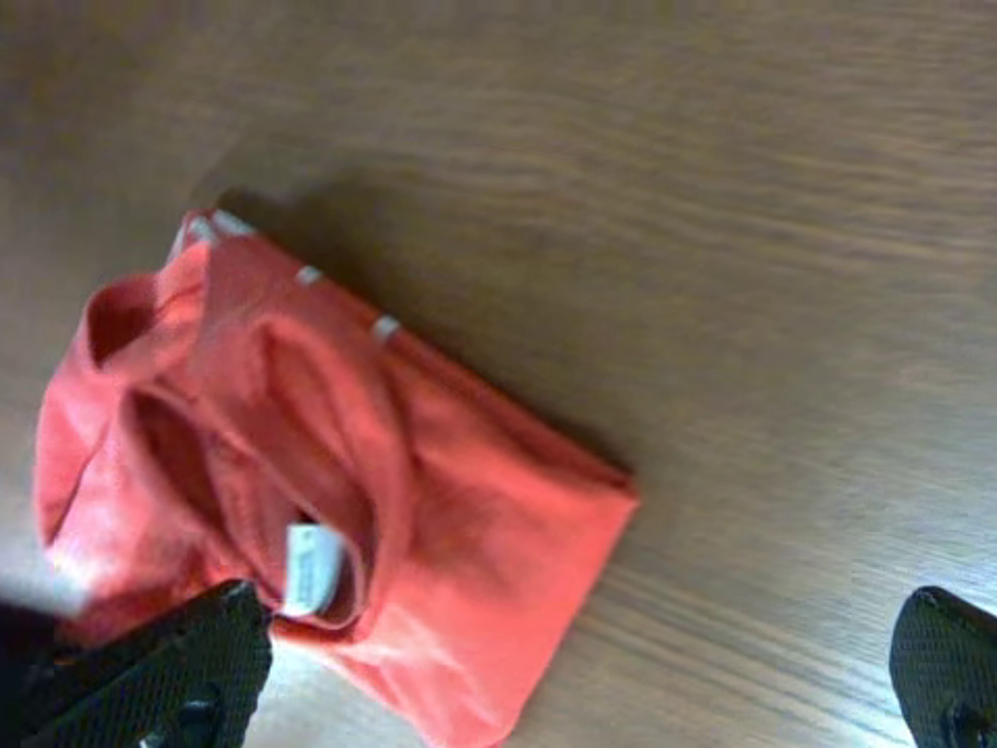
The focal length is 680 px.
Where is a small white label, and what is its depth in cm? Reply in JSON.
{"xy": [310, 541], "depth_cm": 24.6}
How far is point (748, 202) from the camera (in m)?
0.229
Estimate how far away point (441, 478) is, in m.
0.260
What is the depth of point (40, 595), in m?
0.432
